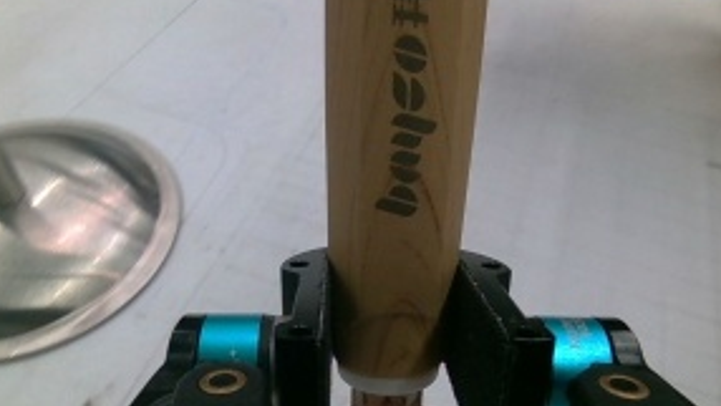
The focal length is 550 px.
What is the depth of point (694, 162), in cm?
31.3
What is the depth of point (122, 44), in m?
0.351
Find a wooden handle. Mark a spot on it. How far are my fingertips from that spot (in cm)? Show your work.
Where the fingertips would meet: pixel (384, 306), depth: about 11.4 cm
Wooden handle: pixel (407, 11), depth: about 7.4 cm
Ahead = object depth - fingertip depth = 7.4 - 11.4 = -4.0 cm
Right of the fingertips: about 0.0 cm
Down from the fingertips: about -4.2 cm
Distance = sqrt(ahead^2 + right^2 + down^2) = sqrt((-4.0)^2 + 0.0^2 + (-4.2)^2) = 5.8 cm
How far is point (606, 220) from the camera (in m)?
0.281
